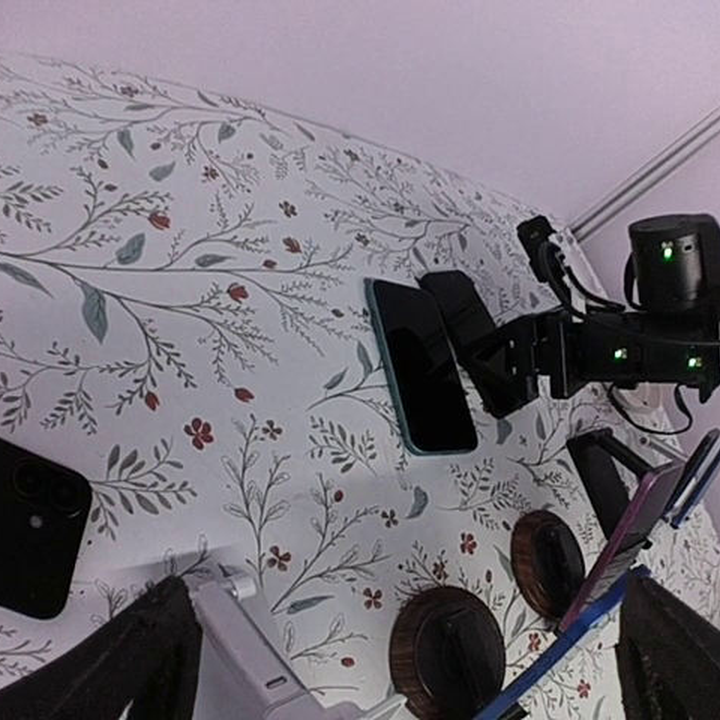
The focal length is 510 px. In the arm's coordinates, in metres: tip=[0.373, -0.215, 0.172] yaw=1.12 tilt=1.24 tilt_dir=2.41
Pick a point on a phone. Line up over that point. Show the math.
Phone: at (435, 423)
Going straight down, the gripper lands at: (181, 646)
Error right in the picture: about 0.149 m
Error up in the picture: about 0.179 m
Picture right, in the arm's axes = (cos(yaw), sin(yaw)) = (cos(1.12), sin(1.12)) = (0.436, 0.900)
Picture up, in the arm's axes = (-sin(yaw), cos(yaw)) = (-0.900, 0.436)
Move = error right * picture right + error up * picture up = 0.149 * (0.436, 0.900) + 0.179 * (-0.900, 0.436) = (-0.096, 0.212) m
Goal = tip + move = (0.373, -0.215) + (-0.096, 0.212) = (0.277, -0.003) m
Distance to move = sqrt((-0.096)^2 + 0.212^2) = 0.233 m
Lined up before the move (within 0.02 m)? 0.233 >= 0.02, so no
